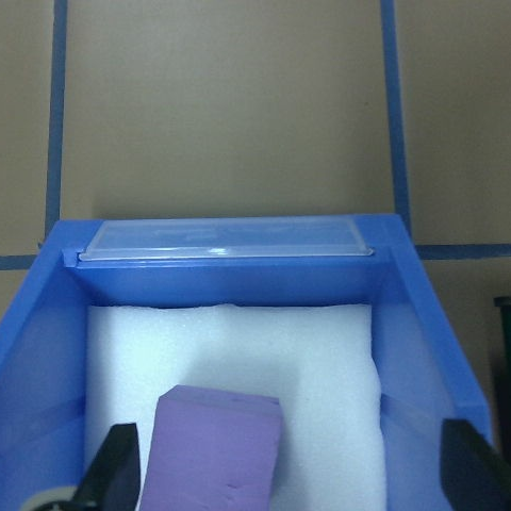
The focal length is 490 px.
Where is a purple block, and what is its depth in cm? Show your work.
Position in the image: (213, 447)
Edge pixels: (152, 446), (276, 463)
Size in the image = sqrt((276 - 152)^2 + (463 - 446)^2) = 125 px
Real size: about 5.7 cm
Depth = focal length * real size / size in the image = 490 * 5.7 / 125 = 22.3 cm
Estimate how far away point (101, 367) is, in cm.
28.9
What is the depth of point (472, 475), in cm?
12.0
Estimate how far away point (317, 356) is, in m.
0.29
